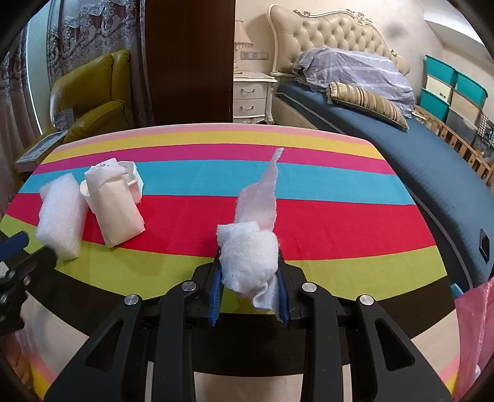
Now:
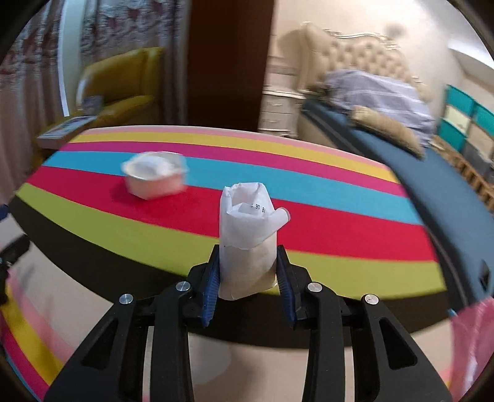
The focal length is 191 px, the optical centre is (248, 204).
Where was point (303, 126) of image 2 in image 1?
[279, 109]
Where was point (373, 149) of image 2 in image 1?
[354, 125]
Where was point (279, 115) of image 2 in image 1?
[253, 101]
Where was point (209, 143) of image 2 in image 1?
[172, 143]
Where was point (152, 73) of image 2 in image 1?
[121, 76]
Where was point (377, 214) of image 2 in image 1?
[365, 199]
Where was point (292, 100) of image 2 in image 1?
[265, 84]
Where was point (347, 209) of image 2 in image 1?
[329, 198]
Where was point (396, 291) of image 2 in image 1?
[394, 289]
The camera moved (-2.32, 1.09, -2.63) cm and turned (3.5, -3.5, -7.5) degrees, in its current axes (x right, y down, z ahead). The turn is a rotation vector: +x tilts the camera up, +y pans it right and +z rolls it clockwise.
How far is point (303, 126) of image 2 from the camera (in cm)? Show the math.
Match in image 1: (279, 109)
Lens distortion: too large to triangulate
Depth ≈ 154.2 cm
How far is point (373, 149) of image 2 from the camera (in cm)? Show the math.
Match in image 1: (354, 125)
Lens distortion: too large to triangulate
Depth ≈ 79.6 cm
